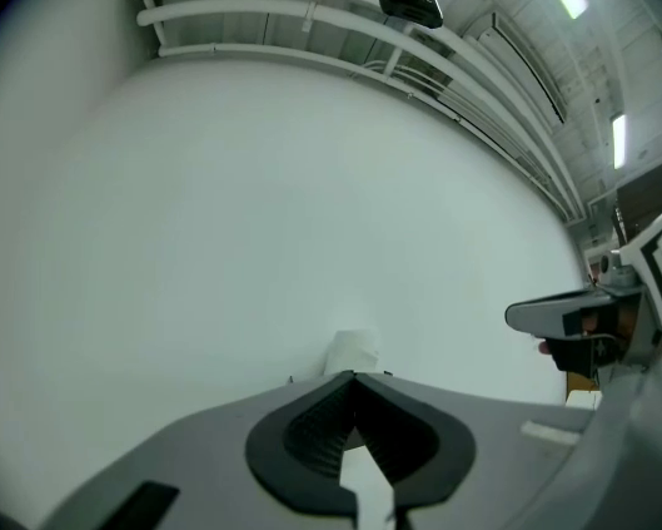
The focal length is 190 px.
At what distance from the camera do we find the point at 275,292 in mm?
379

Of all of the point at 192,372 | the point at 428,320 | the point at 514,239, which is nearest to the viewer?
the point at 192,372

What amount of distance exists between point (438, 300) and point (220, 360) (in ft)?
1.85

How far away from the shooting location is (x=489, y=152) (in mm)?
1229

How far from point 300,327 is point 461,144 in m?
1.48

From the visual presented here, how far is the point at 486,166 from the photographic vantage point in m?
1.05

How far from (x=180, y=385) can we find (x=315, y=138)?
2.474 feet

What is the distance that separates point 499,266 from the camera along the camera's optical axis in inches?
26.46

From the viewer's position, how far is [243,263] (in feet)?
1.25

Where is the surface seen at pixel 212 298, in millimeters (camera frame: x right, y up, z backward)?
(-234, -63, -338)

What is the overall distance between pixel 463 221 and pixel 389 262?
474 millimetres

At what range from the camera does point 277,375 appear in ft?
1.05

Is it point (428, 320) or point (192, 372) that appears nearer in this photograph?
point (192, 372)

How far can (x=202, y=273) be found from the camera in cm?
34.8

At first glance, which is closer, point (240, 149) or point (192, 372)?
point (192, 372)

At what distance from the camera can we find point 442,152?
85.2 centimetres

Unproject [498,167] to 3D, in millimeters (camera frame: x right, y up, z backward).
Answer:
(1385, 860, -1170)
